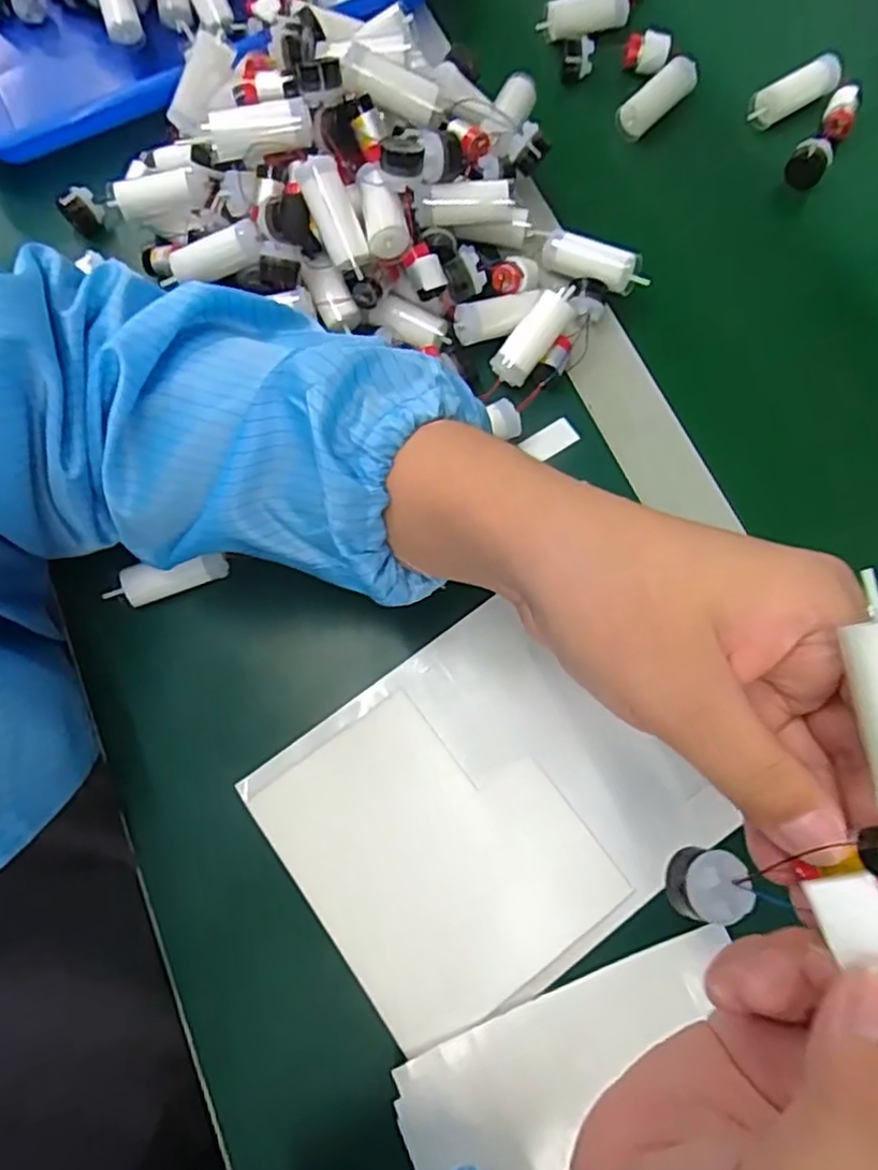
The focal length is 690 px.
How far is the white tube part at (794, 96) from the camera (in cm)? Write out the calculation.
Edges: (747, 120), (842, 65)
True span ≈ 6.7 cm
Span in pixels = √((842 − 747)² + (120 − 65)²) = 110 px
Depth = focal length × true span / span in pixels = 690 × 6.7 / 110 = 42.0 cm
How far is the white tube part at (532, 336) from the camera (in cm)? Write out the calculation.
Edges: (574, 285), (500, 382)
True span ≈ 6.4 cm
Span in pixels = √((574 − 500)² + (382 − 285)²) = 122 px
Depth = focal length × true span / span in pixels = 690 × 6.4 / 122 = 36.2 cm
